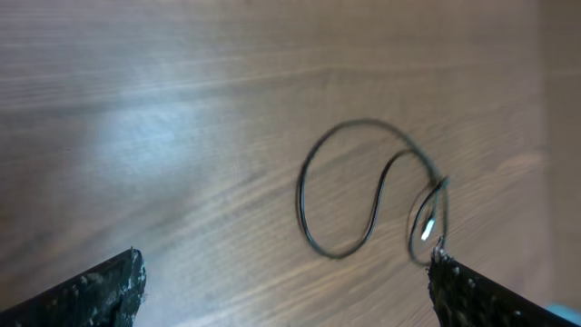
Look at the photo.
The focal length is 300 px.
Input: how far is the spot at (311, 201) from the spot at (552, 66) in real life
Report lengths in millimeters.
Output: 728 mm.
Input: Which is at a greater distance from the camera, the spot at (282, 236) or the spot at (88, 287)?
Output: The spot at (282, 236).
Input: Could you check if the spot at (277, 283) is closer to the camera than 600 mm?
Output: Yes.
Input: how about the spot at (111, 118), is it farther than 590 mm from the camera
Output: No.
Input: i need the depth for the spot at (310, 312)
Report lengths in millimeters.
Output: 358 mm.
Input: Depth of the spot at (552, 66) from the viewer, in millimeters?
Output: 686 mm.
Input: Can you tell how far the spot at (311, 201) is from the camera, in millimeters?
Output: 354 mm.
